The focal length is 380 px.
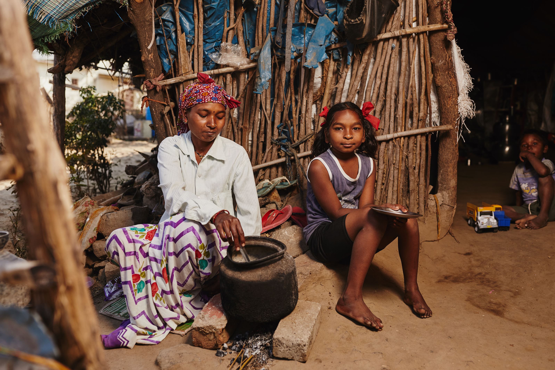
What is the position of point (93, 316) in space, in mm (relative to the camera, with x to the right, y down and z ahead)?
(-513, 367, 1054)

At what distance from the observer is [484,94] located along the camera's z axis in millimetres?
8312

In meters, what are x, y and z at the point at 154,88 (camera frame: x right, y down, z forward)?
(-1.14, -0.89, 3.50)

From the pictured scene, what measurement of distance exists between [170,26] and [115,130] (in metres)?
14.1

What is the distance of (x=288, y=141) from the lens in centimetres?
364

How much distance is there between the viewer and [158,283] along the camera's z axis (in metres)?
2.39

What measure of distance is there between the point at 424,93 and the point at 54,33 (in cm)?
323

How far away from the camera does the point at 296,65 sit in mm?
3488

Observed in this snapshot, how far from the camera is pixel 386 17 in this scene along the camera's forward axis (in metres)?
3.15

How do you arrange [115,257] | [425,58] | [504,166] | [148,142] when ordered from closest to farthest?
[115,257] → [425,58] → [504,166] → [148,142]

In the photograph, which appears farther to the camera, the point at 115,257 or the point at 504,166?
the point at 504,166

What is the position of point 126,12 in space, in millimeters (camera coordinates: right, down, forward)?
(-1450, -1663, 3646)

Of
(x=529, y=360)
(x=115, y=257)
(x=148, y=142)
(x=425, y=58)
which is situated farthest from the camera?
(x=148, y=142)

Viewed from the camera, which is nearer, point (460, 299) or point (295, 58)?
point (460, 299)

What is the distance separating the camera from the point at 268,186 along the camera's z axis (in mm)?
3594

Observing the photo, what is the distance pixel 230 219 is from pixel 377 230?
0.88m

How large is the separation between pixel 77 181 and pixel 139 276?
3.19m

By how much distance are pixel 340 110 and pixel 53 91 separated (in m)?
4.09

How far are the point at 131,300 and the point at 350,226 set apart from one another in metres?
1.44

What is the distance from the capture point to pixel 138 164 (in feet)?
19.6

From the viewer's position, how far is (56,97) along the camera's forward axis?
4.99m

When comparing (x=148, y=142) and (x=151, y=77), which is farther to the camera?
(x=148, y=142)

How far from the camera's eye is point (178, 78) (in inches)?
137
